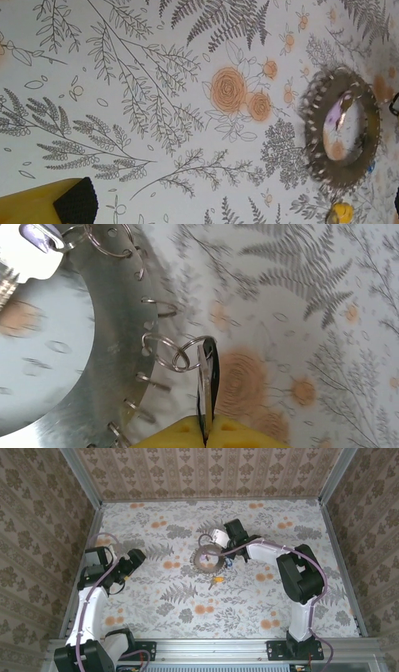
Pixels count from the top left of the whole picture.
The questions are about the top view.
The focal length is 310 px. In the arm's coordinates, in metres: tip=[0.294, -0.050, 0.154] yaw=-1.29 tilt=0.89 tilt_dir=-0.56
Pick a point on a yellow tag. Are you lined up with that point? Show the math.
Yellow tag: at (343, 212)
Going straight down, the gripper lands at: (96, 148)
Error right in the image ~ 0.291 m
Error up in the image ~ -0.108 m
Image right, in the arm's axes = (cos(yaw), sin(yaw)) = (cos(-1.29), sin(-1.29)) = (0.277, -0.961)
Image up, in the arm's axes = (-sin(yaw), cos(yaw)) = (0.961, 0.277)
Move = error right * image right + error up * image up = 0.291 * (0.277, -0.961) + (-0.108) * (0.961, 0.277) = (-0.023, -0.310) m
Target = tip + move = (0.294, -0.050) + (-0.023, -0.310) = (0.271, -0.360) m
Distance to move = sqrt((-0.023)**2 + (-0.310)**2) = 0.311 m
Lined up (within 0.02 m)? 0.311 >= 0.02, so no
